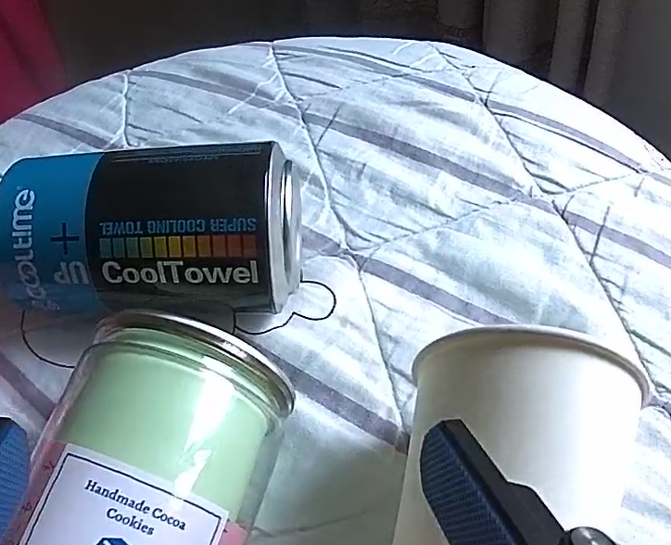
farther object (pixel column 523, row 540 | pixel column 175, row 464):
Pixel column 175, row 464
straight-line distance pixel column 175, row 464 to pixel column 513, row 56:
780 mm
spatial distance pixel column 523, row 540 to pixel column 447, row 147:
222 mm
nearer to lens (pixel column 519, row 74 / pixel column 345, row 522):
Pixel column 345, row 522
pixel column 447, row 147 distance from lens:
276 mm
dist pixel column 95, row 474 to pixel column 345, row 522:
86 mm
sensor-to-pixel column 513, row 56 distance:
756 mm
